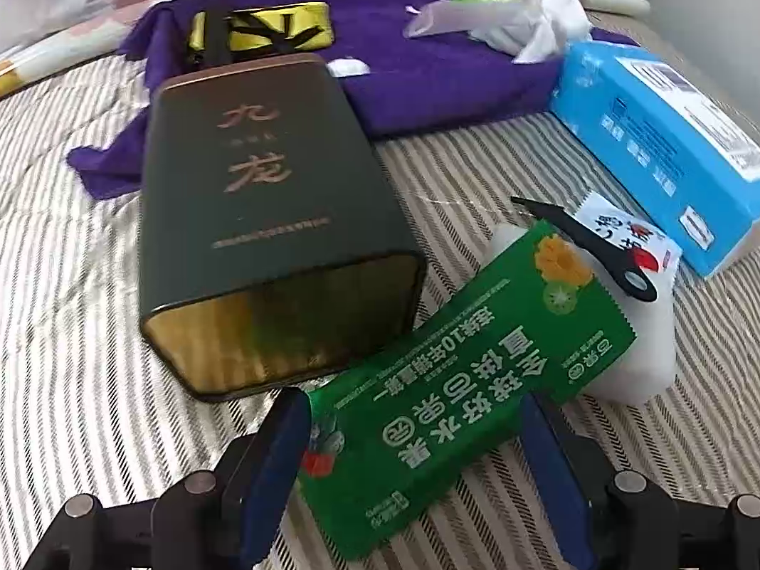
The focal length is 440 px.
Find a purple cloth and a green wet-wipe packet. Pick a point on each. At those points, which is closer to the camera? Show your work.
Purple cloth: at (435, 81), depth ≈ 21.6 cm
Green wet-wipe packet: at (400, 425), depth ≈ 13.5 cm
Comparison: 13.5 < 21.6
Closer to the camera: green wet-wipe packet
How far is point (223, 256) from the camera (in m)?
0.102
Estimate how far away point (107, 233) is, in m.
0.177
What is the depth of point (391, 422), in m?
0.136
